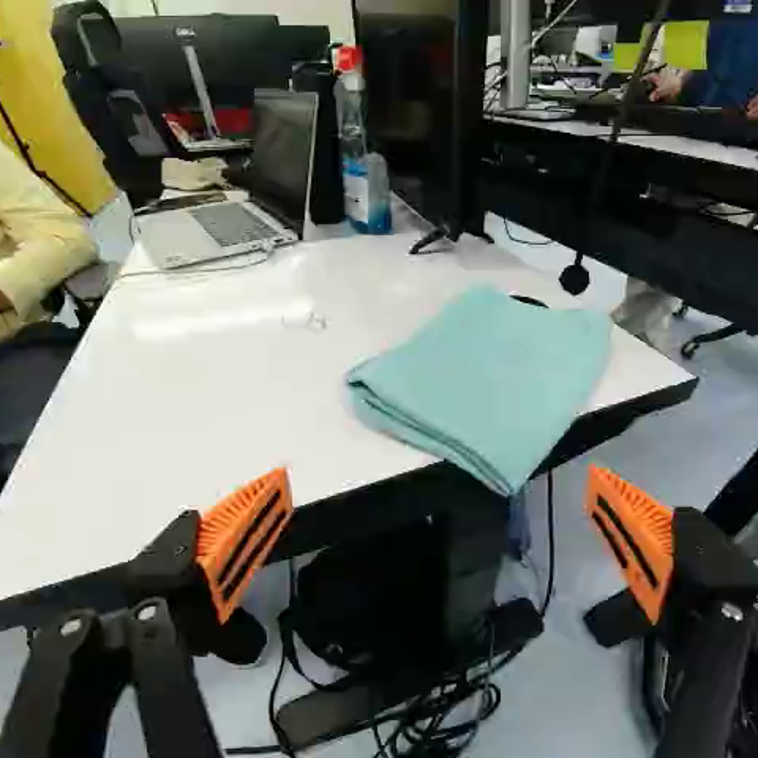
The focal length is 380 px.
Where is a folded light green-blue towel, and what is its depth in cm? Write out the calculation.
Location: (491, 381)
Opposite edges: (415, 331), (576, 418)
Size in pixels = √((576 - 415)² + (418 - 331)²) = 183 px
Actual size ≈ 18.4 cm
Depth = focal length · actual size / size in pixels = 380 · 18.4 / 183 = 38.2 cm
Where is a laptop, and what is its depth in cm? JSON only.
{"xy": [236, 223], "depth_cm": 71.7}
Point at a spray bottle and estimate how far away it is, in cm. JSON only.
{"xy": [363, 158], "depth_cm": 64.1}
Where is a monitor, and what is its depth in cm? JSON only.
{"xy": [427, 119], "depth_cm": 54.2}
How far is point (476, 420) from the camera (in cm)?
31.1
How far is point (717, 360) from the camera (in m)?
1.727
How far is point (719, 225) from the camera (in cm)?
44.6
